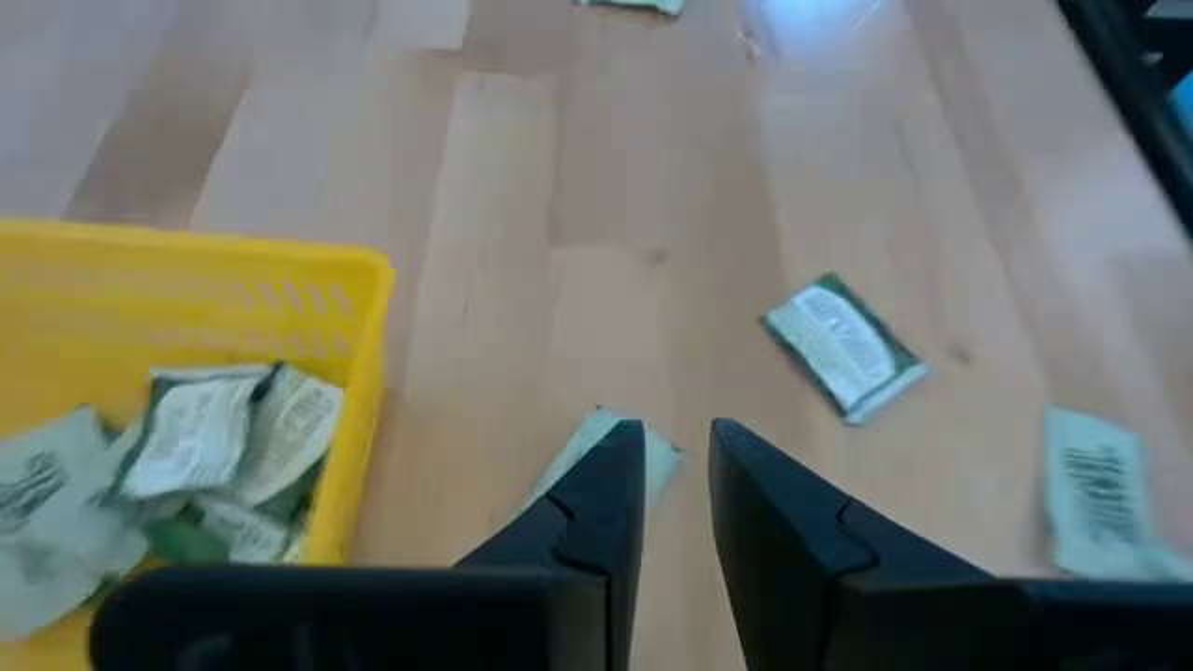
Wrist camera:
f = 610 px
Is the pale green Stevia packet at (863, 366) farther from the camera than the yellow bin at (125, 299), or is it the other way around? Return JSON. Answer: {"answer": "pale green Stevia packet"}
Check the length of the pale green Stevia packet at (863, 366). In cm, please. Return JSON. Answer: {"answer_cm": 5.1}
